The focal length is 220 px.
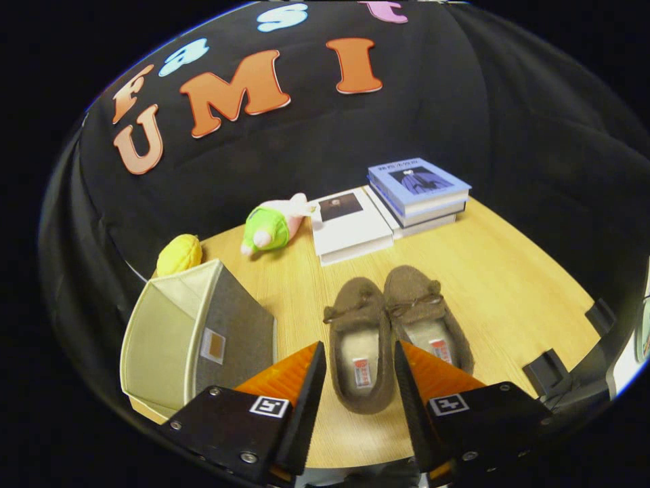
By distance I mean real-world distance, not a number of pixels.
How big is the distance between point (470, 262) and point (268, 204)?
0.45m

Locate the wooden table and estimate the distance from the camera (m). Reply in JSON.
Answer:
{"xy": [516, 285], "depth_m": 0.261}

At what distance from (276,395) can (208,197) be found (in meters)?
0.83

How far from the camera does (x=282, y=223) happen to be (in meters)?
0.49

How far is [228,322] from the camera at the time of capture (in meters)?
0.23

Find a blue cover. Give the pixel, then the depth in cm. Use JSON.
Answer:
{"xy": [418, 190], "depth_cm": 40.7}

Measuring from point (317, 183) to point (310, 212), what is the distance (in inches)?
13.81

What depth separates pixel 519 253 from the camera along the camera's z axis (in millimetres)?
309

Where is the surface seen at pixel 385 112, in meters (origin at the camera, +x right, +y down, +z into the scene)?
(0.183, -0.517, 0.612)

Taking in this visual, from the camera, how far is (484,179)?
772mm

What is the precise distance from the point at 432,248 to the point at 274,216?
33.9cm

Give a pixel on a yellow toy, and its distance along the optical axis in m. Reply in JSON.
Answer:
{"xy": [179, 254], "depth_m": 0.509}

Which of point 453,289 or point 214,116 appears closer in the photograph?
point 453,289

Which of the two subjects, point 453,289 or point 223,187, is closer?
point 453,289

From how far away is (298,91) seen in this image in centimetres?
54.7

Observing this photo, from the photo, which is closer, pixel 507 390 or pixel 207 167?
pixel 507 390

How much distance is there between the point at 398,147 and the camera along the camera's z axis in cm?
69.6

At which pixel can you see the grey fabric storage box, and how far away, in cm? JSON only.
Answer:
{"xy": [191, 339], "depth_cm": 16.8}

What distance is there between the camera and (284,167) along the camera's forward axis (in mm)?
713

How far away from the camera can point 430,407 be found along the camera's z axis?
54 mm

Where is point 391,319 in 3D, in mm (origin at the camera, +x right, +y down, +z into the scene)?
(76, 103, 240)

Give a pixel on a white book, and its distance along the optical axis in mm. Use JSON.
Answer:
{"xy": [347, 227], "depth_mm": 478}
